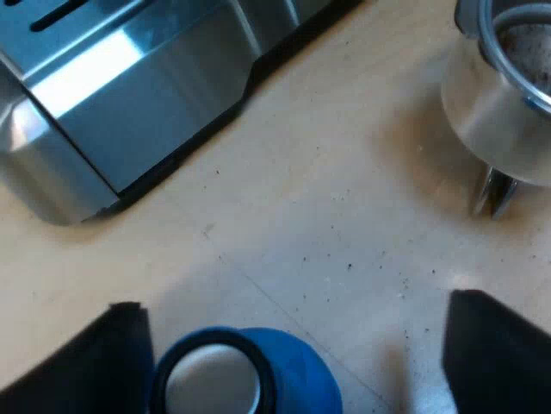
Camera-to-holder at (504, 103) range (centimetres)?
Answer:
approx. 12.8 cm
Would you say the spot at pixel (311, 231) is behind the blue tamper at (258, 379), depth-wise, from the camera's view?
Answer:
yes
Which is at less depth: the spot at pixel (419, 223) or the spot at pixel (56, 392)?
Answer:
the spot at pixel (56, 392)
Relative to the camera, is the spot at pixel (147, 65) nearer than the spot at pixel (535, 359)?
Answer:
no
Using depth, how far is the blue tamper at (258, 379) from the holder at (504, 103) (centimetres)?
Answer:
approx. 8.8 cm
Need depth of the spot at pixel (121, 291) from the camera. Measure in centimetres.
Answer:
approx. 18.0 cm
Next, the distance between the spot at pixel (56, 392) and the spot at pixel (311, 231). Measure in centimetres.
Answer:
approx. 11.6 cm
How far are the spot at pixel (535, 359) and the spot at pixel (147, 65) from each other (centimetres)?
Answer:
approx. 12.9 cm
